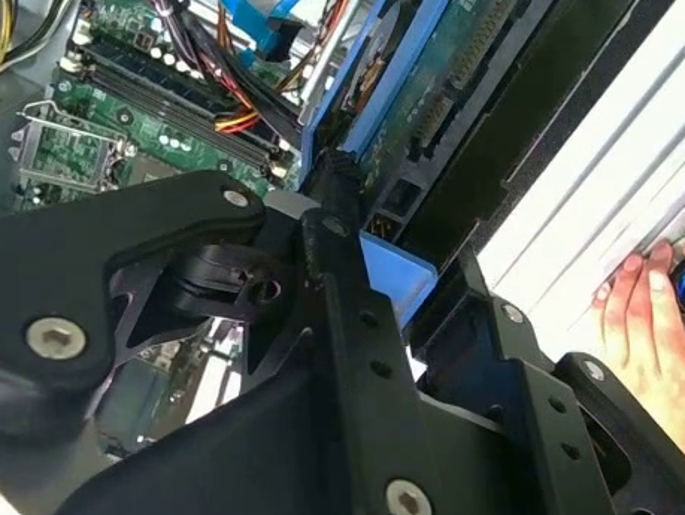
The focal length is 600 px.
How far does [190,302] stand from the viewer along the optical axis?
10.4cm

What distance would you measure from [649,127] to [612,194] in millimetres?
55

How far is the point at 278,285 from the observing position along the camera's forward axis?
0.356 ft

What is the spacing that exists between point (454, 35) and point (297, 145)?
223 millimetres

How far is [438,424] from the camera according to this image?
0.09 m

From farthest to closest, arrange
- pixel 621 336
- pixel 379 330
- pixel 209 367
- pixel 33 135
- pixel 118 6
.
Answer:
1. pixel 209 367
2. pixel 621 336
3. pixel 33 135
4. pixel 118 6
5. pixel 379 330

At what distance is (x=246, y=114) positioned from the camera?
34.0 centimetres

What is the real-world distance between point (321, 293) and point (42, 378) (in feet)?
0.14

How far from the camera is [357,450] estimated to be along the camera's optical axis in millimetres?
66

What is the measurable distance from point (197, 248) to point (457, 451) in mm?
52

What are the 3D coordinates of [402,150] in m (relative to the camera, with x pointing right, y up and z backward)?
(0.012, 0.022, -0.123)

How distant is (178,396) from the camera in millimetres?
451

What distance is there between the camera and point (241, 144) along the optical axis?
0.41m

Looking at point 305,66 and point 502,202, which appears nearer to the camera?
point 502,202

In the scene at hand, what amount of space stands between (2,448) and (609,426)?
3.76 inches

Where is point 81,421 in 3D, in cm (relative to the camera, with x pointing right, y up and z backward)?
(-3.0, -1.9, -6.7)

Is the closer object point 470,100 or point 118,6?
point 470,100

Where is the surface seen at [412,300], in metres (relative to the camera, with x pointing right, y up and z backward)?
(0.015, -0.009, -0.128)

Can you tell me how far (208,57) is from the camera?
333 mm

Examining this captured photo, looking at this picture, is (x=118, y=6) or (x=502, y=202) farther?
(x=118, y=6)

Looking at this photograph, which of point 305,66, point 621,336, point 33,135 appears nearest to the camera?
point 305,66

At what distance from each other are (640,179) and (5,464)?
460 mm

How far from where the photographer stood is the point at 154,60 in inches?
15.02
